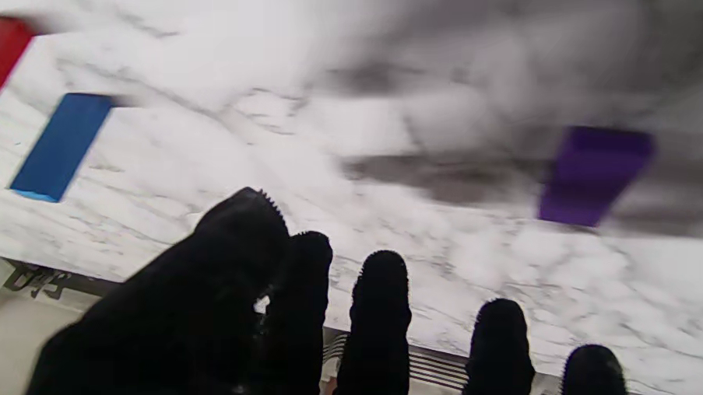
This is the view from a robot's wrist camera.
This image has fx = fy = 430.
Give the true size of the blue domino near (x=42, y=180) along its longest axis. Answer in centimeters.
4.4 cm.
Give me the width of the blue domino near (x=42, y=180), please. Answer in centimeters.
1.8 cm.
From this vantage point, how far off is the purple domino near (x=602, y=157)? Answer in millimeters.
111 mm.
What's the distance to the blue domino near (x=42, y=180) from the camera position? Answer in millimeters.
149 mm.
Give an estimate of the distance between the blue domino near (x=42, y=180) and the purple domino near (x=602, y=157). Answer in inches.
7.1 in.
